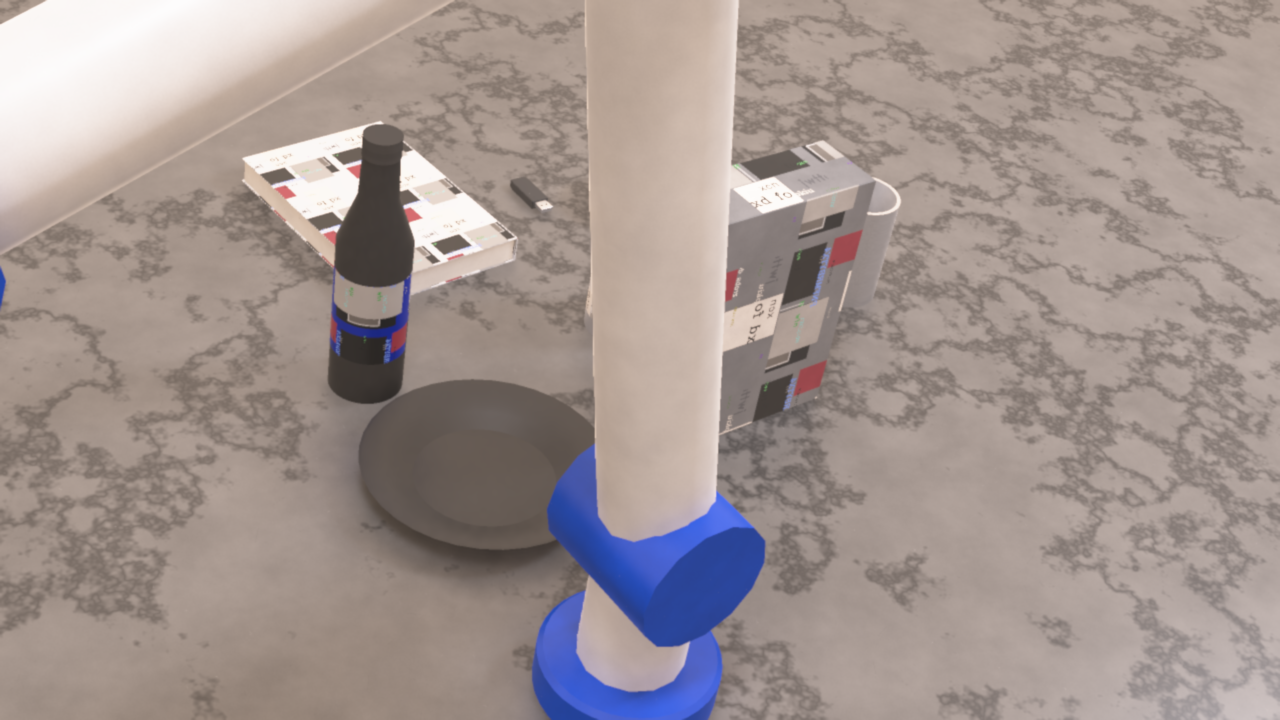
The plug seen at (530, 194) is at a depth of 5.5 feet.
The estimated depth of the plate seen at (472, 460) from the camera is 4.5 feet.
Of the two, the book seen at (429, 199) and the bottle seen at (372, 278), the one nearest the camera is the bottle.
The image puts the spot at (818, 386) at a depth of 4.9 feet.
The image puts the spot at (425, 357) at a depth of 4.8 feet.
